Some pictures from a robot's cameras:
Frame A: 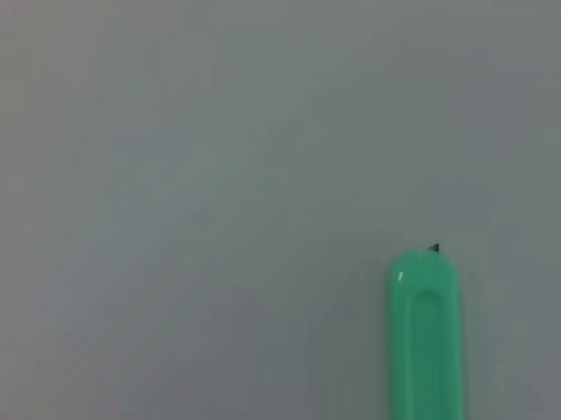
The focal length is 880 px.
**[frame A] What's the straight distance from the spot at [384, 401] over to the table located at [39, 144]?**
around 9.9 centimeters

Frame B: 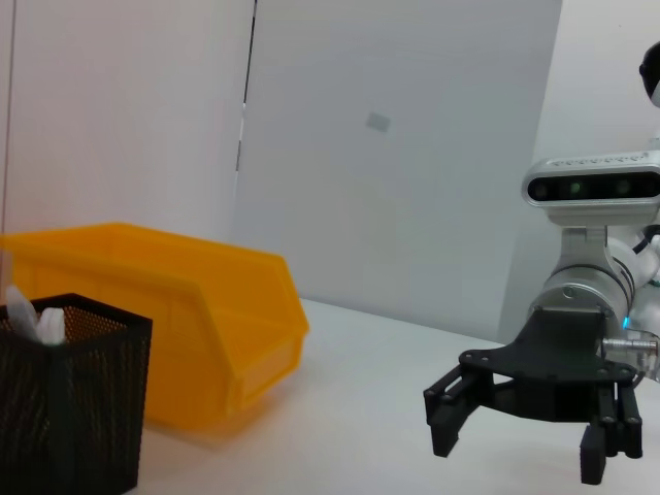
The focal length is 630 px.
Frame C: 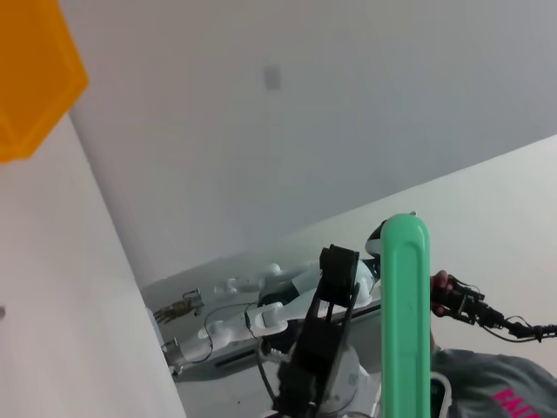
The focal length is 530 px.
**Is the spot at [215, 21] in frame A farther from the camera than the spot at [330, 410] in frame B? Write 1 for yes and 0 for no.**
0

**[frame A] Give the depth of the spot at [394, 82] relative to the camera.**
around 21.1 centimeters

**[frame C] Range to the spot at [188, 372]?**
around 196.5 centimeters

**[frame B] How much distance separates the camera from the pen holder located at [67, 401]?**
around 32.7 centimeters

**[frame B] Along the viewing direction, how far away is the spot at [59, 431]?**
around 32.7 centimeters

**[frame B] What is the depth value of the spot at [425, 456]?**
around 48.4 centimeters

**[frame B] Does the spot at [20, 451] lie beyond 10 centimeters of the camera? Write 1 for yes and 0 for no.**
1

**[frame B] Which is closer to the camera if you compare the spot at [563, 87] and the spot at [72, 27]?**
the spot at [72, 27]

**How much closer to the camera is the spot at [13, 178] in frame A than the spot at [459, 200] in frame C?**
230.4 centimeters

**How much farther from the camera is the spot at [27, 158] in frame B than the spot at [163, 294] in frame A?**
36.3 centimeters

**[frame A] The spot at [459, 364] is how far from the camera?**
around 20.7 centimeters

